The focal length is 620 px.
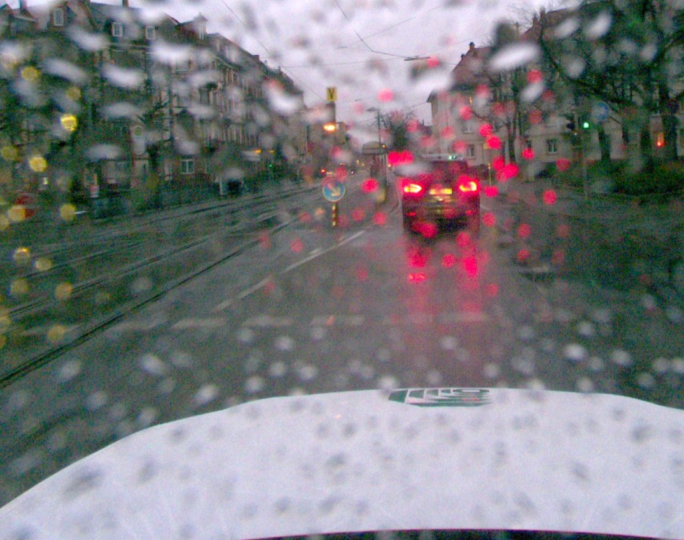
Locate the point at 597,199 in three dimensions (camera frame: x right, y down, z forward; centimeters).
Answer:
(889, -233, 2034)

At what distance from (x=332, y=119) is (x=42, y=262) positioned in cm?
821

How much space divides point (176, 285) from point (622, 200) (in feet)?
52.0

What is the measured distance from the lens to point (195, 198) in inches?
1281

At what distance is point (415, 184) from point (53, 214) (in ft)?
31.9

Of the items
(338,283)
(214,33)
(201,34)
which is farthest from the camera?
(214,33)

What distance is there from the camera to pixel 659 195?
62.0 feet

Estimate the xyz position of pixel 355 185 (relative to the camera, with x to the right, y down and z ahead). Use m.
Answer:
(0.41, -2.22, 16.30)

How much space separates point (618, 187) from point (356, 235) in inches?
426

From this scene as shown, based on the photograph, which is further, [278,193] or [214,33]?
[214,33]

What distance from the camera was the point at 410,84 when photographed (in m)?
16.3

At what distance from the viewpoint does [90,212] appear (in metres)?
17.5

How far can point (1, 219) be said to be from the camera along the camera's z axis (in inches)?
665

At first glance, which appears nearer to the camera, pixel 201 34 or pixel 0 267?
pixel 0 267

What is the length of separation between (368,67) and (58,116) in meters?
8.31

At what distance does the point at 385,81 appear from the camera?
16.5m

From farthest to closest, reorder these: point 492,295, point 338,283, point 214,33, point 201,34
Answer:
point 214,33
point 201,34
point 338,283
point 492,295

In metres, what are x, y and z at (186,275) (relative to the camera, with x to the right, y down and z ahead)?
(-2.23, 0.02, 9.74)

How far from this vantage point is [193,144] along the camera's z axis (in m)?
69.3

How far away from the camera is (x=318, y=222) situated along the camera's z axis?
16450 mm

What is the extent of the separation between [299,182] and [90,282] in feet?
20.1

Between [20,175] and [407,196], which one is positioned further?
[20,175]

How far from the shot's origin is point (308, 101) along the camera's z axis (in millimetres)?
16735
